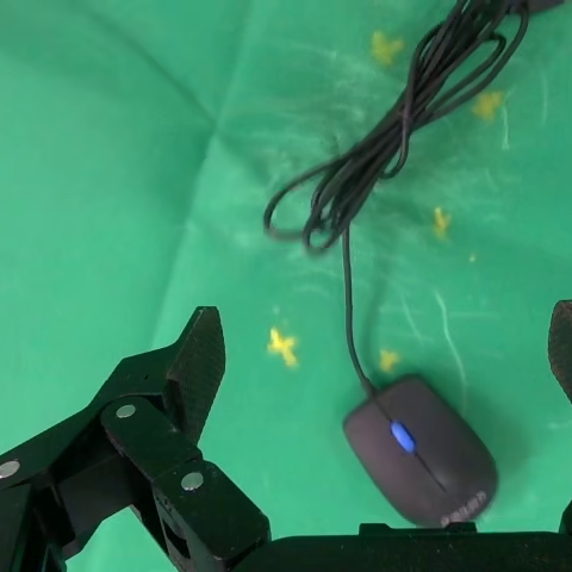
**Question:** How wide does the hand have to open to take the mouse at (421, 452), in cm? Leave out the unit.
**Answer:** 6.1

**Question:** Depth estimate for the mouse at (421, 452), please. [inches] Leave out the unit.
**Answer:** 11.3

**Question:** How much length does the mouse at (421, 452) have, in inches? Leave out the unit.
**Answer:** 3.6

